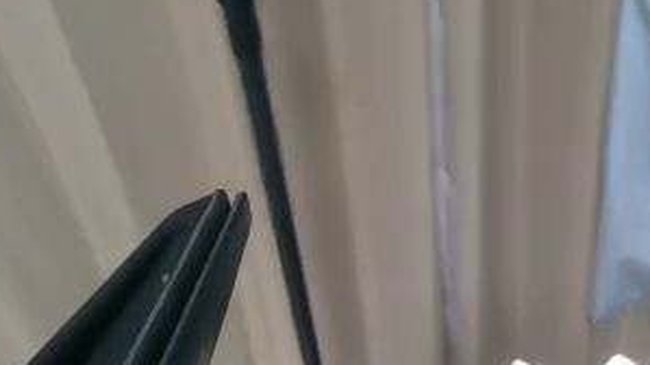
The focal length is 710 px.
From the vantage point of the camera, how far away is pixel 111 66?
83.4 centimetres

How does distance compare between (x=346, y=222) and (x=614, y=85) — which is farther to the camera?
(x=346, y=222)

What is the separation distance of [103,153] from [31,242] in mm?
241

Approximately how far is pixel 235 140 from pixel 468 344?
18.18 inches

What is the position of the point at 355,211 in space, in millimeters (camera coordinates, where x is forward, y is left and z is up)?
(977, -45, -39)

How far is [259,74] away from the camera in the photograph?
62.5 cm

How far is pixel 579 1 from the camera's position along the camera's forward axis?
2.444 feet

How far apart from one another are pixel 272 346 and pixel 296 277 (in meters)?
0.37

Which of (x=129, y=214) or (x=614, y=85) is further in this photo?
(x=129, y=214)

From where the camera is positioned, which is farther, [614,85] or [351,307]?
[351,307]

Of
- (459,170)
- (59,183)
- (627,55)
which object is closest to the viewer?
(627,55)

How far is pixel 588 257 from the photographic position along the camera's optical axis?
0.93 meters

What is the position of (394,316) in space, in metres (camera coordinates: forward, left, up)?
(1.053, -0.106, -0.197)

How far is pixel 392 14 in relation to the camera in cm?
76.2

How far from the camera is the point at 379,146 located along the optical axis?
0.88 metres

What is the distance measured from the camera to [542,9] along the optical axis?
77.9cm

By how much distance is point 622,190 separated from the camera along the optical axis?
82.0 cm

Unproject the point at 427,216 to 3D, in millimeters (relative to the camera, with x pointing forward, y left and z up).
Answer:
(898, -132, -41)

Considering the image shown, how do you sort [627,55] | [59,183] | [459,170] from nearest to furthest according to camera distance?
1. [627,55]
2. [459,170]
3. [59,183]

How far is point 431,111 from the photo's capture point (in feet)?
2.65

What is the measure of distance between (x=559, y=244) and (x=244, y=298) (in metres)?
0.45

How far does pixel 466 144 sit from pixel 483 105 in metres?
0.05

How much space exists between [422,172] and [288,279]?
0.720 feet
